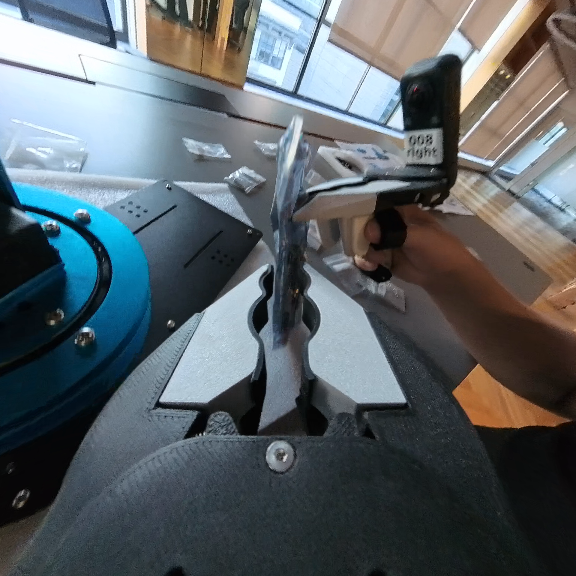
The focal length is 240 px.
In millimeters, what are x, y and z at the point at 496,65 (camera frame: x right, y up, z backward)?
(3802, 4065, -4410)

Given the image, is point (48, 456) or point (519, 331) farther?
point (519, 331)

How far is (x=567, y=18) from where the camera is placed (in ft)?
7.298

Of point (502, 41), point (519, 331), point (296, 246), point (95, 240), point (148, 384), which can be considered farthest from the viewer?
point (502, 41)

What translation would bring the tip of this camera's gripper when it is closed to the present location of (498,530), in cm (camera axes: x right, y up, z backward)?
(3.8, -5.8, 10.9)

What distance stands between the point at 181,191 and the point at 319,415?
0.269m

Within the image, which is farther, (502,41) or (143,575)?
(502,41)

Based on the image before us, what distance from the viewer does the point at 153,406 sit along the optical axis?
64 mm

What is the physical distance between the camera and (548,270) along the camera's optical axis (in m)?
3.950

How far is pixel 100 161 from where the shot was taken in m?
0.266

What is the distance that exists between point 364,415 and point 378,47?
17.020ft

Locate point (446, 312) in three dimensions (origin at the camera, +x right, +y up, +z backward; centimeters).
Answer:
(18.9, -2.9, -28.9)

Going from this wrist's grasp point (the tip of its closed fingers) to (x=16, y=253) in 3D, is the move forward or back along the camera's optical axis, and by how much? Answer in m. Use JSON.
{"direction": "back", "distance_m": 0.068}

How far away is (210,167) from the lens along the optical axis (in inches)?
13.61

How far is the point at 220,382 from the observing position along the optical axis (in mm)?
69

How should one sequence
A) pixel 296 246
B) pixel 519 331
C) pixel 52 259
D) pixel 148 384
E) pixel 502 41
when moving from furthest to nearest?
pixel 502 41
pixel 519 331
pixel 296 246
pixel 52 259
pixel 148 384

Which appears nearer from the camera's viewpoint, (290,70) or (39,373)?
(39,373)

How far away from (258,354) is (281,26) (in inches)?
172.09

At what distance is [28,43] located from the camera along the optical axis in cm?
35.2

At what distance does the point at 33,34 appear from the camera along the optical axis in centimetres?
37.4

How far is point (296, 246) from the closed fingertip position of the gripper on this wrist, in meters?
0.024

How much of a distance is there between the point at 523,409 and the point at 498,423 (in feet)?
1.521

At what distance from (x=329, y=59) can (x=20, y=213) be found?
15.762 feet

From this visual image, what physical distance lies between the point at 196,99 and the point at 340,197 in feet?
1.535

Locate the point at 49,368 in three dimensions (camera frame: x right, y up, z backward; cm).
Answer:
(-8.3, -2.8, -8.4)

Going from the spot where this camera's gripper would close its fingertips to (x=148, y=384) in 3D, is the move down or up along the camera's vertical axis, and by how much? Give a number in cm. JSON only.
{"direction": "down", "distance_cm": 4.2}

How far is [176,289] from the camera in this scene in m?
0.199
